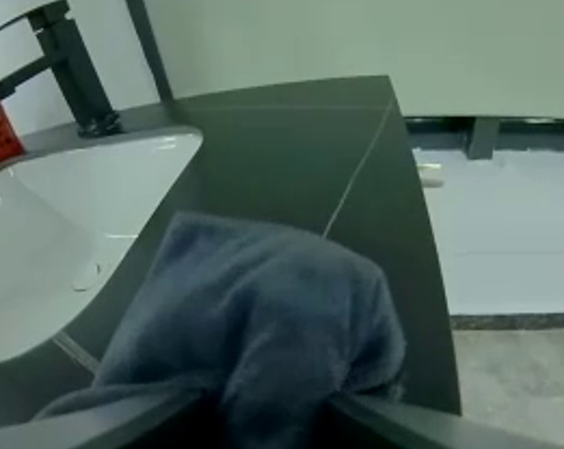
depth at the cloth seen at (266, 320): 9.7 cm
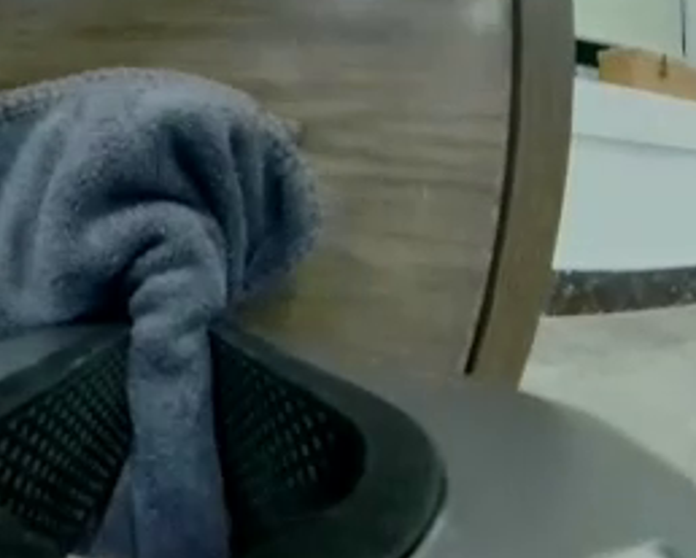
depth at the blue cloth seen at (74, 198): 8.4 cm
